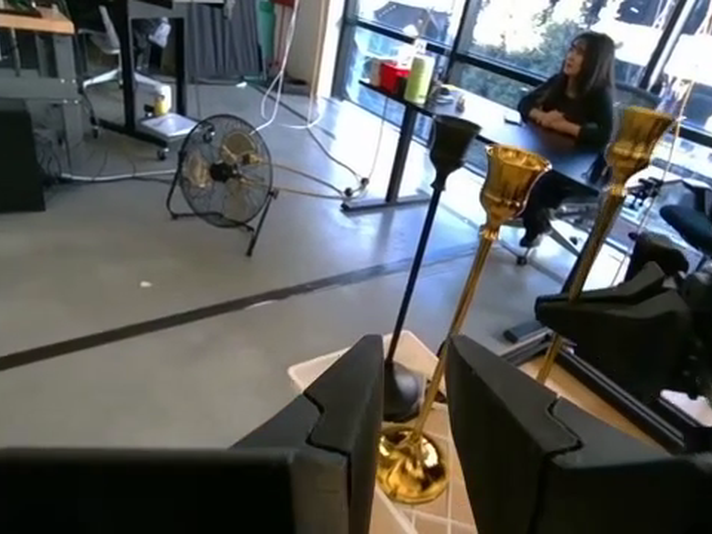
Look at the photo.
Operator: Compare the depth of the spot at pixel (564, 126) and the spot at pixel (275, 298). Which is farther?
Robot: the spot at pixel (564, 126)
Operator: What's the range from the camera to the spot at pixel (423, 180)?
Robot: 3.62 m
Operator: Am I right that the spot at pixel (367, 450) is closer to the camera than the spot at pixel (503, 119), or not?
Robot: yes
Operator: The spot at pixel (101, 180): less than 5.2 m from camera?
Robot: yes
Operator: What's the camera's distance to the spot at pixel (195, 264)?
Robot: 2.23 m
